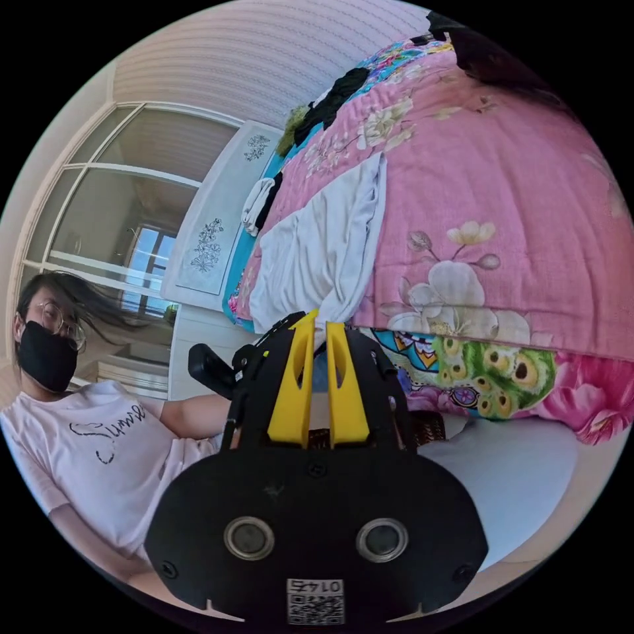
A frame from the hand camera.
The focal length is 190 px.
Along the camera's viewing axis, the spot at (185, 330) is 1117 mm out.
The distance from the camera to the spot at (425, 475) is 39 mm.
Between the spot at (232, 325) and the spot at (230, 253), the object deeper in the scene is the spot at (232, 325).
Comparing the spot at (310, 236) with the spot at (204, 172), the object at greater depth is the spot at (204, 172).
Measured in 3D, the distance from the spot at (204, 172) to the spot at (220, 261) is 886 mm.
